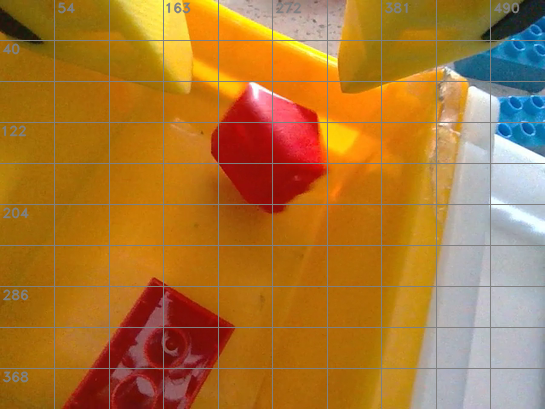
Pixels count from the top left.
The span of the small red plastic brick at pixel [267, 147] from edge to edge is 41 mm.
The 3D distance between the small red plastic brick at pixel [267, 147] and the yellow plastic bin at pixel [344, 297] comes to 56 mm.
